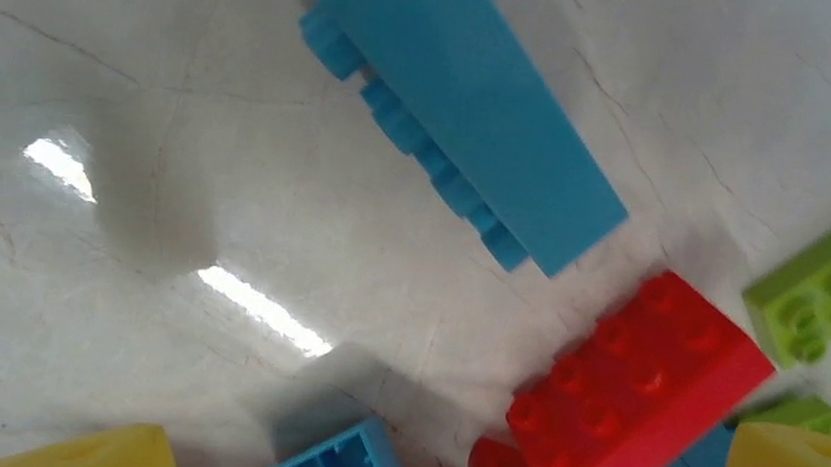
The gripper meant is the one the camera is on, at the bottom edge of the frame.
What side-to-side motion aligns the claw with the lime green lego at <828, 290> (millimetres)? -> 112 mm right
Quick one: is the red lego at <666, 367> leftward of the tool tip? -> no
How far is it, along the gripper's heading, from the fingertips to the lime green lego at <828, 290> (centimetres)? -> 7.1 cm
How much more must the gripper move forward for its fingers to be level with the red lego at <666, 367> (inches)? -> 1.6 in
